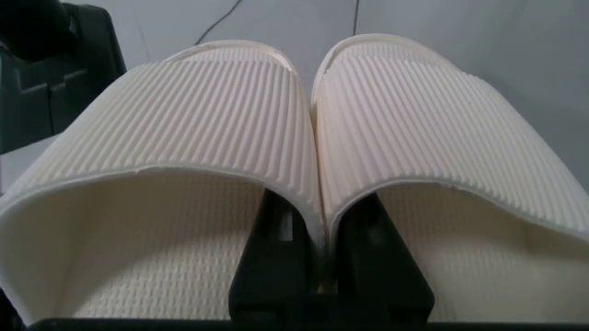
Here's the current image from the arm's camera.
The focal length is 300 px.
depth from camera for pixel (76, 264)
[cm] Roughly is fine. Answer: 11 cm
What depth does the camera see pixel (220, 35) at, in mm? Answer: 926 mm
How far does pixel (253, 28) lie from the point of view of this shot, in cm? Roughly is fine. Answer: 91 cm
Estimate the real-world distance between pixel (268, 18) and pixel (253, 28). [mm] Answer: 56 mm
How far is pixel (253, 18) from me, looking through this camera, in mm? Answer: 924 mm
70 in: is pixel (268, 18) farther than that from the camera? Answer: no
